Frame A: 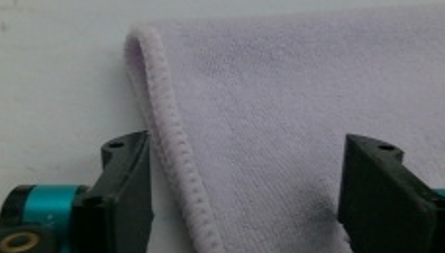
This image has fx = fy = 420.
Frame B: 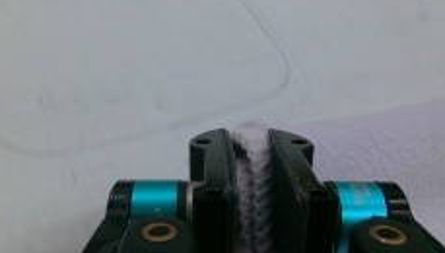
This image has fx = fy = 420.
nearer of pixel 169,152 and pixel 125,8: Pixel 169,152.
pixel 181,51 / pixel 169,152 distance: 6 cm.
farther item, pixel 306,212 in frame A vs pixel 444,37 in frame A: Pixel 444,37 in frame A.
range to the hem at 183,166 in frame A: 9 cm.
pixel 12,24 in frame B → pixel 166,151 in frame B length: 10 cm.
